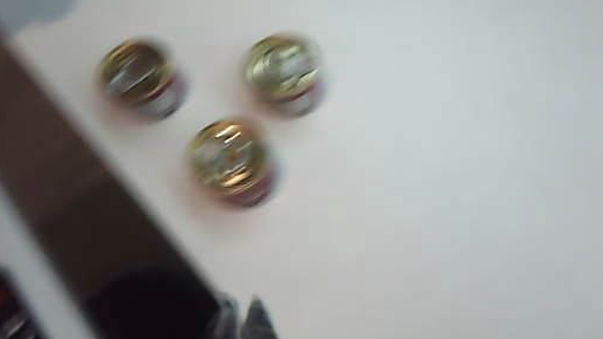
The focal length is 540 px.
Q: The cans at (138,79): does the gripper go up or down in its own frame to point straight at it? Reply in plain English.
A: Move the gripper down.
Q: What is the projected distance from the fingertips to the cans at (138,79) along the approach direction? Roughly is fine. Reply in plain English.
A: Close to 11 inches.
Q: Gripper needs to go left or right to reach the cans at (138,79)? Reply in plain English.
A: left
